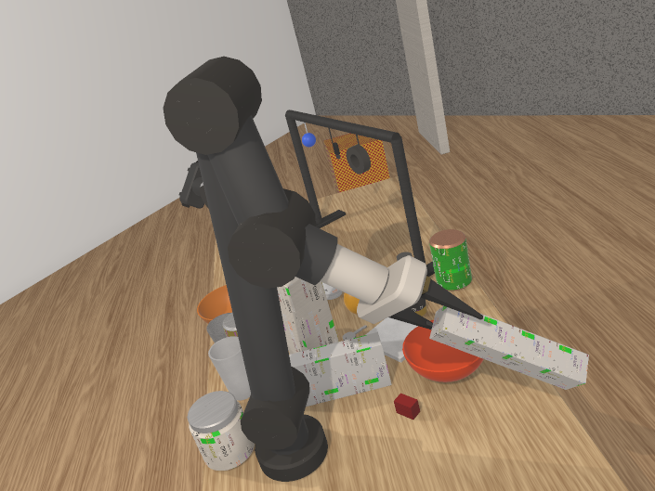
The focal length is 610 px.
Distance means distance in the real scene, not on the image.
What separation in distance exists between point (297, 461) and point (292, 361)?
0.176 m

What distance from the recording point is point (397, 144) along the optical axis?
118.3cm

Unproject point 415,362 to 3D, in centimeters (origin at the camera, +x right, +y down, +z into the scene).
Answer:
(15.5, 20.6, 107.2)

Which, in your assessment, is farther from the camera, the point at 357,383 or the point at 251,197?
the point at 357,383

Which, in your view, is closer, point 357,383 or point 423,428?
point 423,428

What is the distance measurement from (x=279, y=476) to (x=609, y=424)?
1.361 meters

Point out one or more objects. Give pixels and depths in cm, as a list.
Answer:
- box (343,368): 103.6 cm
- can (451,259): 122.4 cm
- block (407,406): 97.5 cm

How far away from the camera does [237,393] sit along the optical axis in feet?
3.646

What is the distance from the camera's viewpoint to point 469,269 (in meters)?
1.258

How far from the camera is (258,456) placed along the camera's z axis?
0.946 m

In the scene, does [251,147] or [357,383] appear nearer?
[251,147]

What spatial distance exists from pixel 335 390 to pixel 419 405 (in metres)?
0.146

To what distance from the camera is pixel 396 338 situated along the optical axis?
1.160 metres

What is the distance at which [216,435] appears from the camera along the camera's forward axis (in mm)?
940

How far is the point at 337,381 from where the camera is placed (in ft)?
3.436

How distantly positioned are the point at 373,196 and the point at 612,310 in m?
1.180

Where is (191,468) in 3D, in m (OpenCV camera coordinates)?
(-0.478, 0.786, 2.135)

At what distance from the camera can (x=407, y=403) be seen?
981 millimetres
